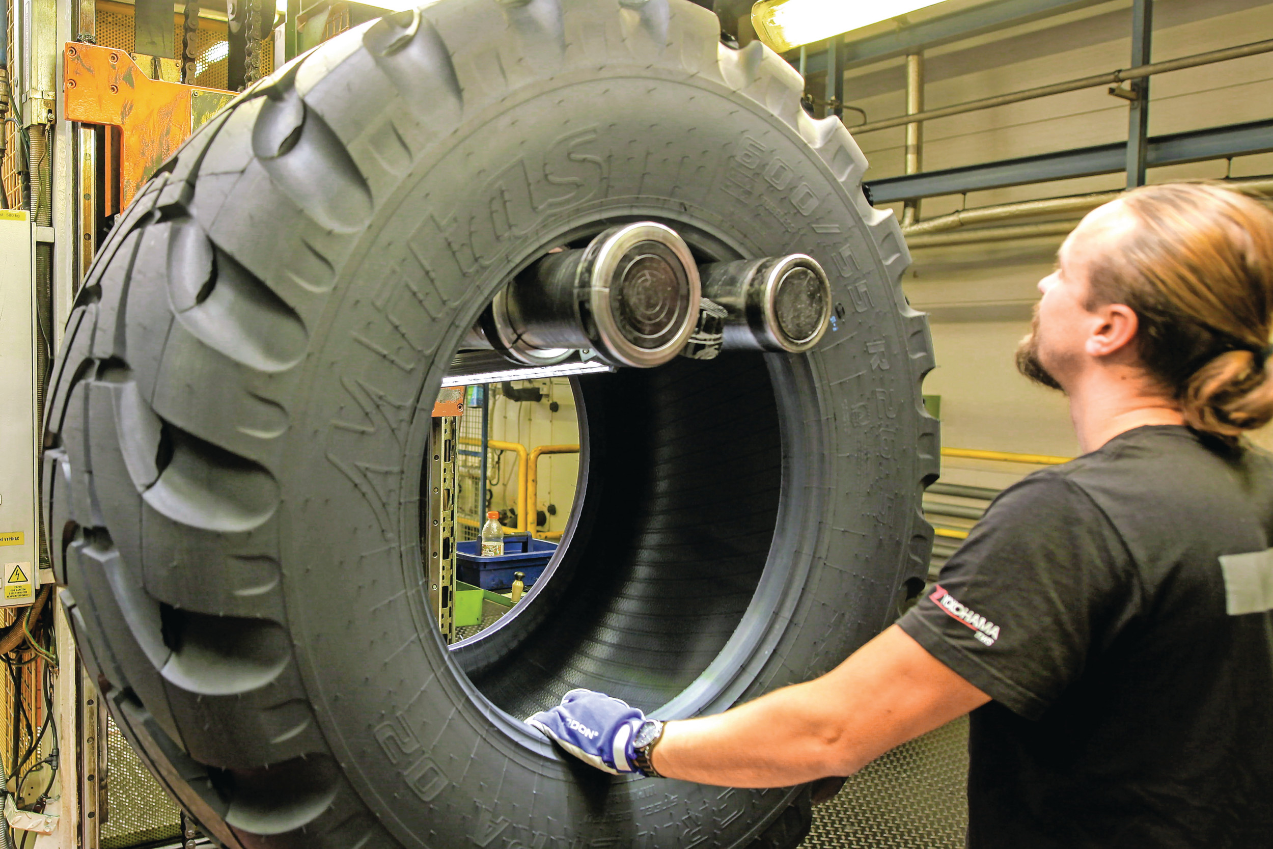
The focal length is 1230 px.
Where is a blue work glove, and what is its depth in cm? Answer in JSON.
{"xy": [593, 730], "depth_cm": 149.1}
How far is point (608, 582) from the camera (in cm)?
231.4
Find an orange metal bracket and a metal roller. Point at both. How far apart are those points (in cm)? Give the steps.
Orange metal bracket: pixel (131, 113), depth ≈ 236.9 cm
Metal roller: pixel (601, 301), depth ≈ 134.5 cm
Difference in the image plane ≈ 104.4 cm
Depth difference = 236.9 − 134.5 = 102.4 cm
Straight-line distance = √(difference in the image plane² + depth difference²) = √(104.4² + 102.4²) = 146.2 cm
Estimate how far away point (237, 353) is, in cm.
120.7
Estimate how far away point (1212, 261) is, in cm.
142.8
